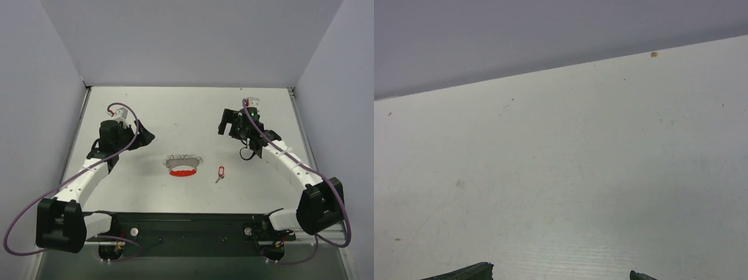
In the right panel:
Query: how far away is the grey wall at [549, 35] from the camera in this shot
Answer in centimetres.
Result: 45.1 cm.
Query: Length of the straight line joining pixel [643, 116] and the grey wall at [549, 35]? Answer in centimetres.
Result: 25.3 cm.
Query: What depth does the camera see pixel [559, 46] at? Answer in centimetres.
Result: 46.0 cm.
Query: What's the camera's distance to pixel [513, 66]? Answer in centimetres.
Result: 50.6 cm.
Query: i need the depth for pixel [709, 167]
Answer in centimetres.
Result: 27.5 cm.
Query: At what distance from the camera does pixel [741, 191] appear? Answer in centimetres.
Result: 25.4 cm.
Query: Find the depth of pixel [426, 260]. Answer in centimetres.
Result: 34.5 cm.
